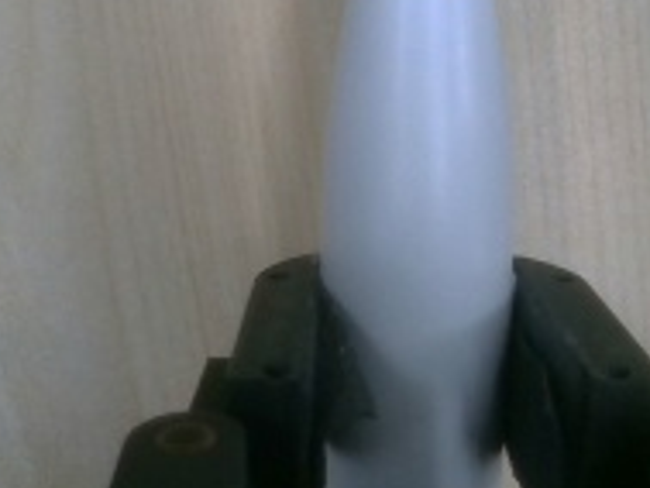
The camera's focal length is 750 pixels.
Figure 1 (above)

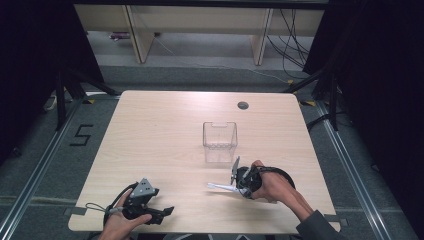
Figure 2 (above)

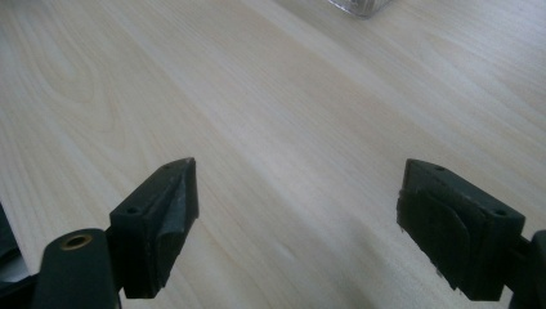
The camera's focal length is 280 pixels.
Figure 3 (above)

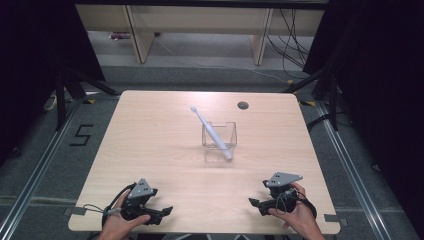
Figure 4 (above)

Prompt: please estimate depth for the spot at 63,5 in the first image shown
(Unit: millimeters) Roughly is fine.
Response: 110

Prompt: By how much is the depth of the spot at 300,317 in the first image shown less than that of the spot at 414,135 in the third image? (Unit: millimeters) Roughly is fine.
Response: 67

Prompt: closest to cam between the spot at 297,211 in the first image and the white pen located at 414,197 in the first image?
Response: white pen located at 414,197 in the first image

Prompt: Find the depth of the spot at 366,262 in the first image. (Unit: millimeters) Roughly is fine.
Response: 86

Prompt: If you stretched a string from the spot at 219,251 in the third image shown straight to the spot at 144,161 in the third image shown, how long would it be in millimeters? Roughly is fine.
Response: 65

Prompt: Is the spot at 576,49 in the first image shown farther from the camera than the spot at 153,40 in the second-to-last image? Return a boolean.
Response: False

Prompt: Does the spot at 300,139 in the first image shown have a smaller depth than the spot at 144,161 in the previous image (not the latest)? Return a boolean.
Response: True

